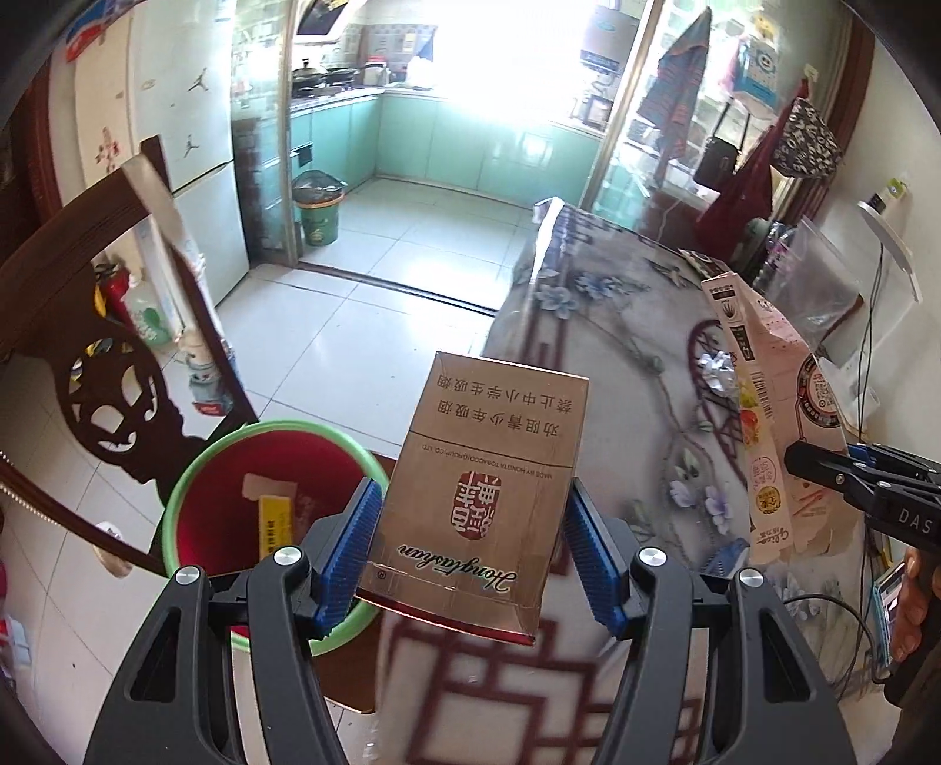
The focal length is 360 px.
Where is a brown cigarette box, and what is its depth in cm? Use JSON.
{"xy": [481, 479], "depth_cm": 10.6}
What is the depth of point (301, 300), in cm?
143.0
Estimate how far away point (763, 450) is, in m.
0.136
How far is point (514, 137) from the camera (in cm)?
203.0
